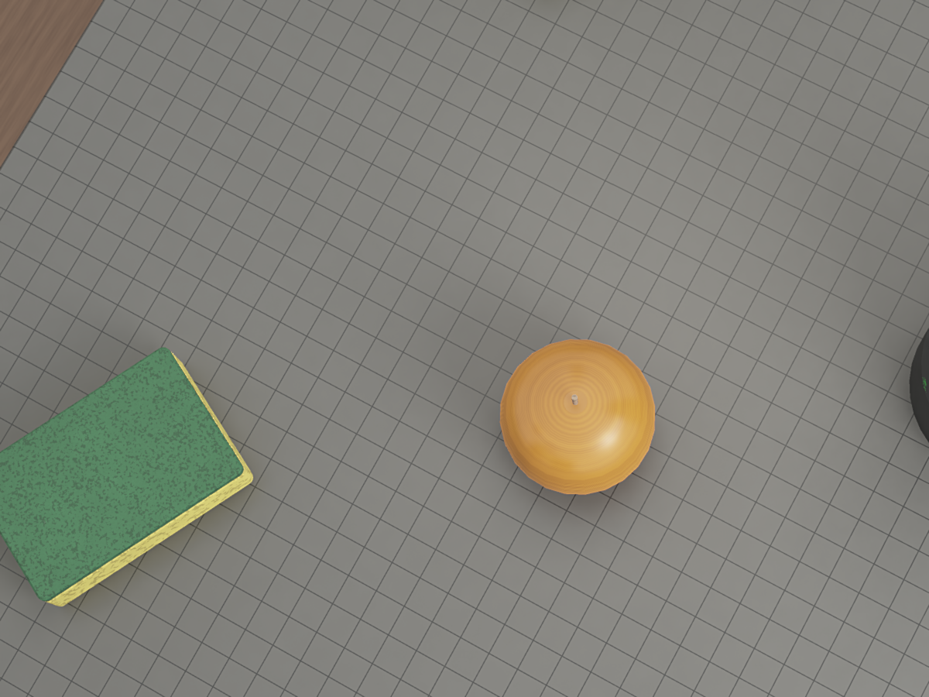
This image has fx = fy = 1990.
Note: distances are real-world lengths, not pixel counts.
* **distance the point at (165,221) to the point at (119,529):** 15.4 centimetres
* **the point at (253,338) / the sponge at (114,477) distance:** 9.4 centimetres
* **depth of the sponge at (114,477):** 88.5 centimetres
